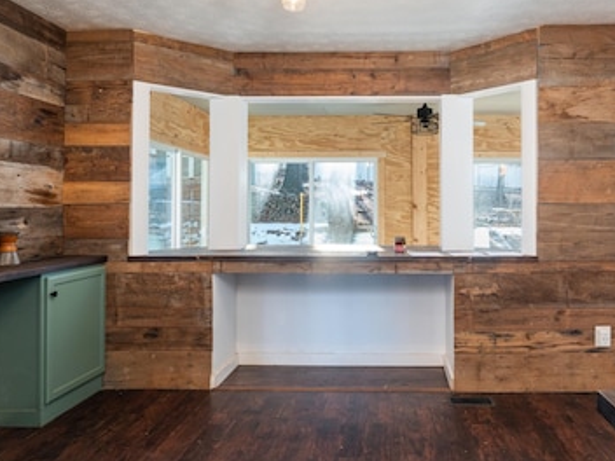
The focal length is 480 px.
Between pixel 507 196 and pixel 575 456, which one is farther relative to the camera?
pixel 507 196

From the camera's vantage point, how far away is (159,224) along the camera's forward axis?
5.21 meters

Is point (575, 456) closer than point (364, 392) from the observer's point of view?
Yes

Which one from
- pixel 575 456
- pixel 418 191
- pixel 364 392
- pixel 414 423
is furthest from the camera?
pixel 418 191

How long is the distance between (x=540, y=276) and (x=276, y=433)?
184 centimetres

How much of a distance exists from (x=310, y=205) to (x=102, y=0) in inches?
144

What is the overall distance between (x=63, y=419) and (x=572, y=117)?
3.52 m

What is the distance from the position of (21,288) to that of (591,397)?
11.1 ft

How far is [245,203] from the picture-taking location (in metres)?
3.70

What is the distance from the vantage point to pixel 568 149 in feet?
9.33

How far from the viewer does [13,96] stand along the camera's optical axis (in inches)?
120

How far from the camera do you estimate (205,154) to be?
5.88 m

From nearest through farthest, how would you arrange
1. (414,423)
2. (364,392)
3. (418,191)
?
(414,423)
(364,392)
(418,191)

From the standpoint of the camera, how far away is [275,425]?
9.38ft

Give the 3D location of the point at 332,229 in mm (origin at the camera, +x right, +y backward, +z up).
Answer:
(360, -6180, 26)

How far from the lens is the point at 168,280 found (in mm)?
3433

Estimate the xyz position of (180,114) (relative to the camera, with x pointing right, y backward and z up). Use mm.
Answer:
(-1271, -5208, 1224)

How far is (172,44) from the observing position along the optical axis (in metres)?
3.39

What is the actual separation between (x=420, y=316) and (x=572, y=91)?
6.39 feet

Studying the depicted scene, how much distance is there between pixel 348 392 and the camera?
327 cm

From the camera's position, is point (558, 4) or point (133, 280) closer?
point (558, 4)

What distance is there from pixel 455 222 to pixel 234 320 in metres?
1.83

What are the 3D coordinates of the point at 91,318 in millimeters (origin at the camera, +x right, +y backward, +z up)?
(-1311, -3327, -535)
